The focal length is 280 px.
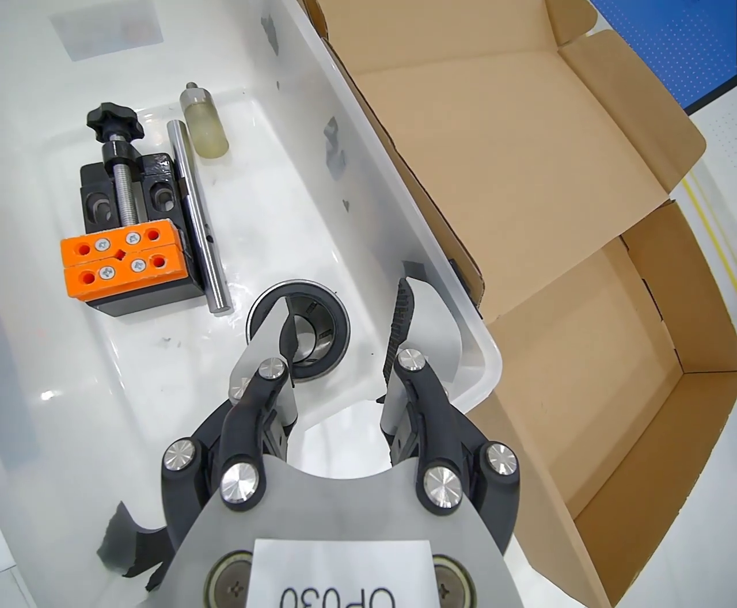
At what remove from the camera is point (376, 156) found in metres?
0.146

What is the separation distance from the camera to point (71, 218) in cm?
18.3

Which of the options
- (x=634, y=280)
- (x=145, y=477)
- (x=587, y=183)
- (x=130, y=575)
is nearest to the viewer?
(x=130, y=575)

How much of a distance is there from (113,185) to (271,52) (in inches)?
5.61

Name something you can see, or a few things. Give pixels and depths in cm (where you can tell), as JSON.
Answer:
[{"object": "orange-jawed vise", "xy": [127, 259], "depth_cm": 14.5}, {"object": "clear tray", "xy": [368, 190]}, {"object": "cardboard box", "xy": [489, 144], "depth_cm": 21.7}, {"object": "steel rod", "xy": [196, 219], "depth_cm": 19.3}, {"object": "black ring", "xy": [311, 288]}]

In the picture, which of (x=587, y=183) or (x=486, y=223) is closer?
(x=486, y=223)

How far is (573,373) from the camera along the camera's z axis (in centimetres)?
25.7

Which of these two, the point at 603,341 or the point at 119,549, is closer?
the point at 119,549

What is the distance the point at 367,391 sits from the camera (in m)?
0.205

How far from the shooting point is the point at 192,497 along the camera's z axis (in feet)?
0.207

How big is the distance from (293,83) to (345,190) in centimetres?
8.2

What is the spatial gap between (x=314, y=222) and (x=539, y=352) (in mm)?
235

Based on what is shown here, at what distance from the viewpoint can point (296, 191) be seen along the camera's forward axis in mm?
226

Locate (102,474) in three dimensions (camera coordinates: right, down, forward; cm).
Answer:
(-14.7, 10.4, 16.0)

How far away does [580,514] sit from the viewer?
227mm

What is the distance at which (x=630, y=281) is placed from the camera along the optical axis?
12.00 inches

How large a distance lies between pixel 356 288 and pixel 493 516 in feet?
0.559

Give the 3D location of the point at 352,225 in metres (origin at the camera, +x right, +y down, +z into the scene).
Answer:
(0.000, -0.052, 0.201)
